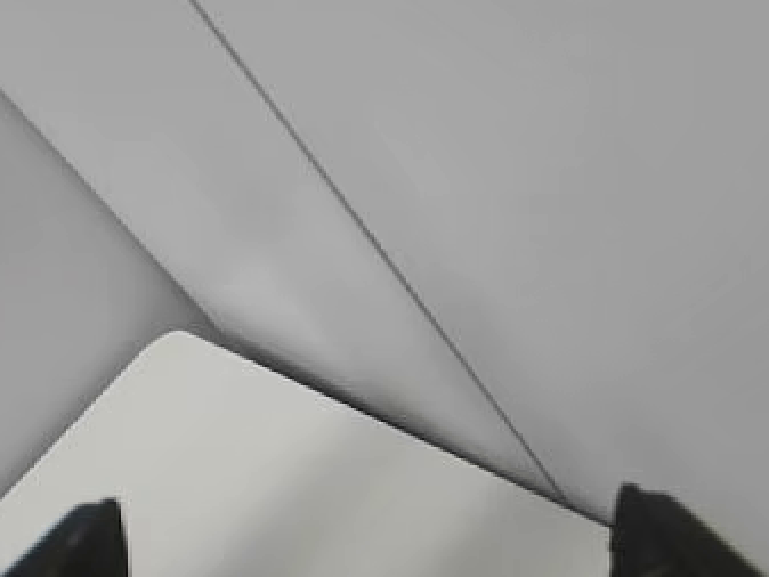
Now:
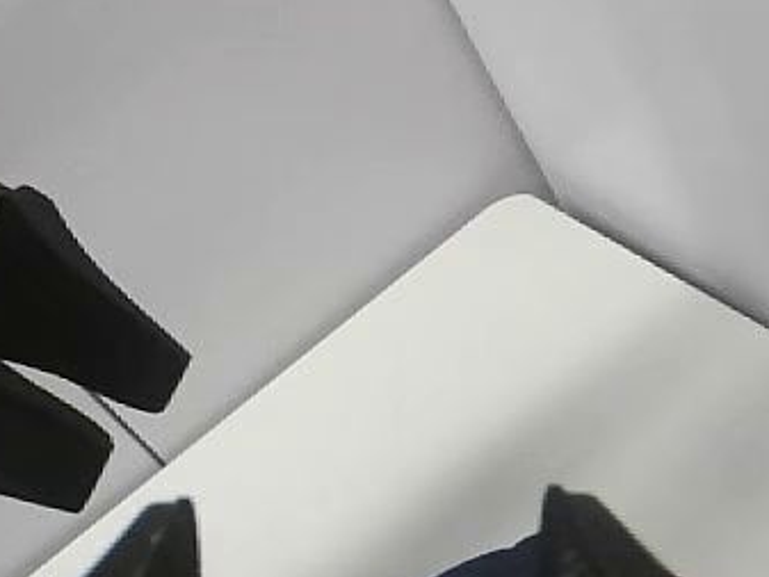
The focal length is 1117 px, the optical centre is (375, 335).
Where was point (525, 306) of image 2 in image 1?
[188, 442]
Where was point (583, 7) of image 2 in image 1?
[139, 118]
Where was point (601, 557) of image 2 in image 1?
on the gripper
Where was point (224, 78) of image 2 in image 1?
out of view
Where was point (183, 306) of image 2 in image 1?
out of view
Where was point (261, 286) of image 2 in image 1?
out of view
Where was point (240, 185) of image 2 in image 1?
out of view
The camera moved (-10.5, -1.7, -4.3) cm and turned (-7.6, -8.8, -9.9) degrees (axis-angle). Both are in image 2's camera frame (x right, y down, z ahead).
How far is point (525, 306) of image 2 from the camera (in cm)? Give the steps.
Same point in image 1: (188, 442)
Lens distortion: small
Corrected for the turn = (188, 442) rotated by (7.6, 8.8, 9.9) degrees = (358, 275)
Shift in x = 358 - 525 = -167 px
Pixels from centre = 358 - 375 = -17 px
Depth = (focal length × move right - pixels from centre × move ahead) / shift = (1117 × (-10.5) - (-17) × (-4.3)) / (-167) = (-11728.5 - 73.1) / (-167) = -11801.6 / (-167) = 70.7 cm
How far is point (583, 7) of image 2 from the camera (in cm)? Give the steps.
Same point in image 1: (139, 118)
Lens distortion: small
Corrected for the turn = (139, 118) rotated by (7.6, 8.8, 9.9) degrees = (362, -59)
Shift in x = 362 - 583 = -221 px
Pixels from centre = 362 - 375 = -13 px
Depth = (focal length × move right - pixels from centre × move ahead) / shift = (1117 × (-10.5) - (-13) × (-4.3)) / (-221) = (-11728.5 - 55.9) / (-221) = -11784.4 / (-221) = 53.3 cm
